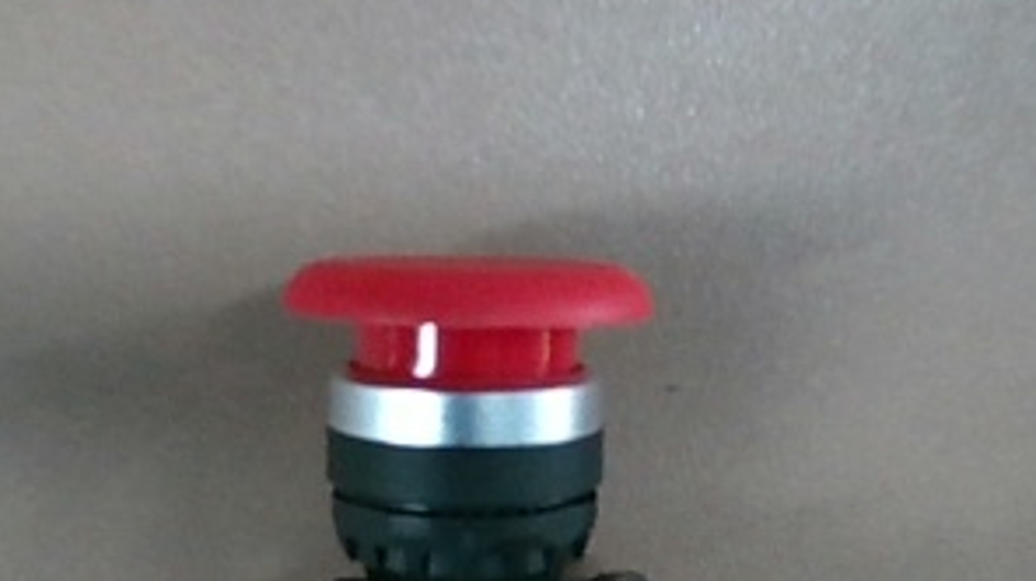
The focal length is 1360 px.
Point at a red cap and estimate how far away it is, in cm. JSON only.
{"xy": [446, 320], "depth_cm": 13.5}
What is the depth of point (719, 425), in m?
0.171
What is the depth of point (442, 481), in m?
0.136
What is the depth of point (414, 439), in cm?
13.6
